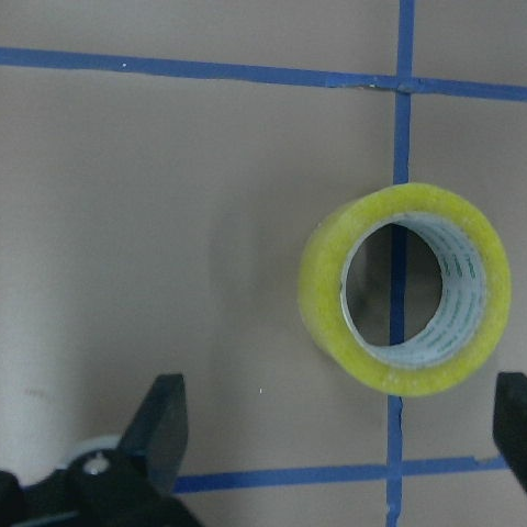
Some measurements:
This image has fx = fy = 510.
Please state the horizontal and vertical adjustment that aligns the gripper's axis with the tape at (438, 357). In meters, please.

right 0.059, down 0.036

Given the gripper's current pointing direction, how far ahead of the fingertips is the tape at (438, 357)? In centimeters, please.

11.1

